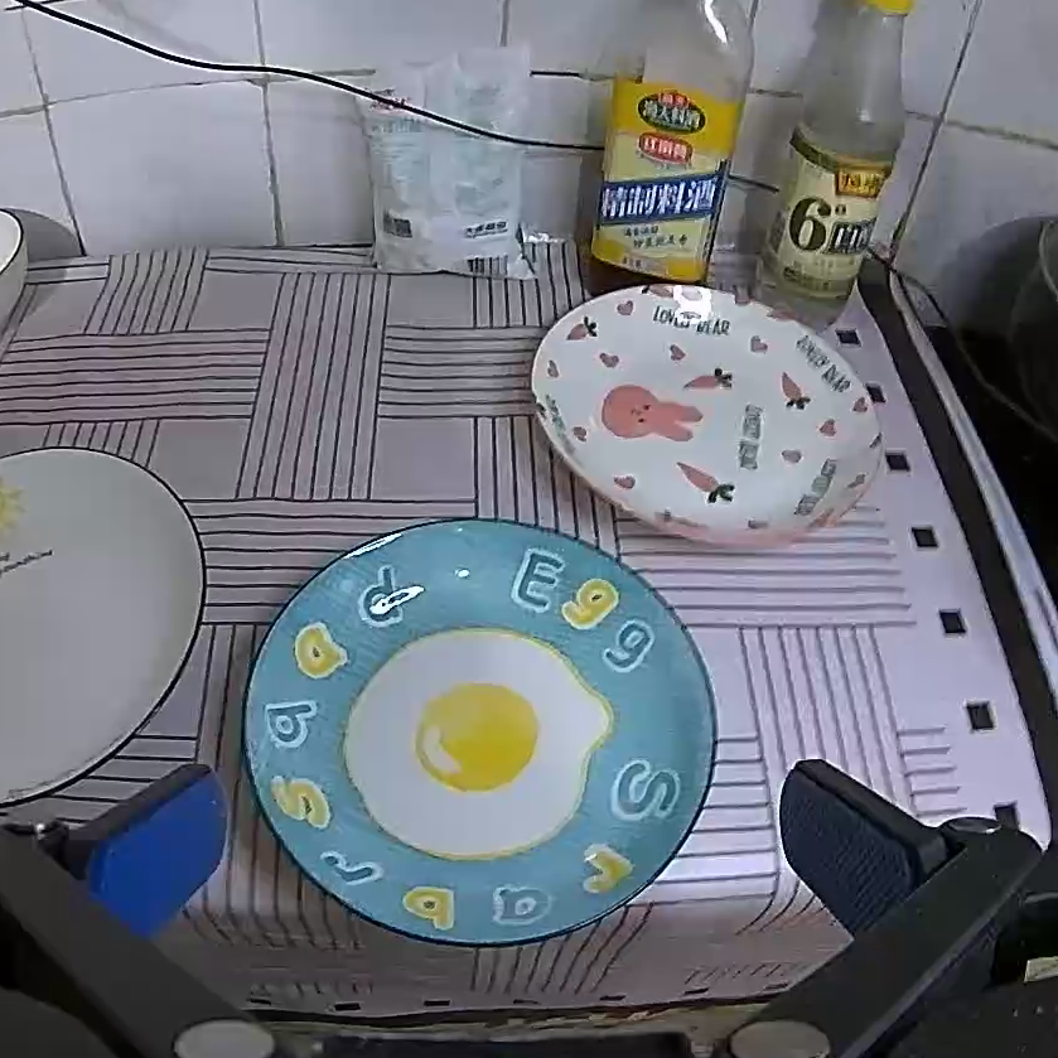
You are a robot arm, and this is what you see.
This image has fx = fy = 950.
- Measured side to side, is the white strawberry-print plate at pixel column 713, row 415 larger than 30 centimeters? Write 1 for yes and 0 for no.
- 0
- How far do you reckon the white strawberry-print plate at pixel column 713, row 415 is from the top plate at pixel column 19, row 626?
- Approximately 38.7 centimeters
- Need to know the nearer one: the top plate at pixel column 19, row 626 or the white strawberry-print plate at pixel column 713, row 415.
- The top plate
